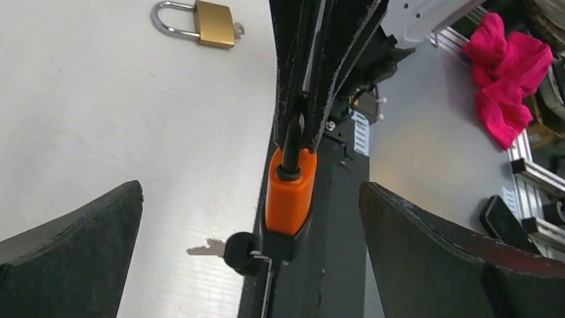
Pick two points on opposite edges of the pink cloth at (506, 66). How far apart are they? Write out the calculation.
Real size ≈ 19.4 cm
Edges: (478, 114), (526, 35)
Size in the image = sqrt((526 - 478)^2 + (114 - 35)^2) = 92 px
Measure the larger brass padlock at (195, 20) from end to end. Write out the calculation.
Real size ≈ 13.0 cm
Edges: (151, 11), (242, 31)
Size in the image = sqrt((242 - 151)^2 + (31 - 11)^2) = 93 px
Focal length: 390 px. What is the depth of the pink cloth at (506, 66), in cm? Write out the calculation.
Depth = focal length * real size / size in the image = 390 * 19.4 / 92 = 82.2 cm
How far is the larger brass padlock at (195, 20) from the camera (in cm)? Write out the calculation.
Depth = focal length * real size / size in the image = 390 * 13.0 / 93 = 54.5 cm
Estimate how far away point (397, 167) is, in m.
0.607
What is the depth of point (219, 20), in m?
0.527
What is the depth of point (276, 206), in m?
0.166
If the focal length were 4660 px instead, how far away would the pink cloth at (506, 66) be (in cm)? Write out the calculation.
Depth = focal length * real size / size in the image = 4660 * 19.4 / 92 = 982.7 cm
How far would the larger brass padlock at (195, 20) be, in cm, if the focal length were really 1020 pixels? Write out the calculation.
Depth = focal length * real size / size in the image = 1020 * 13.0 / 93 = 142.6 cm
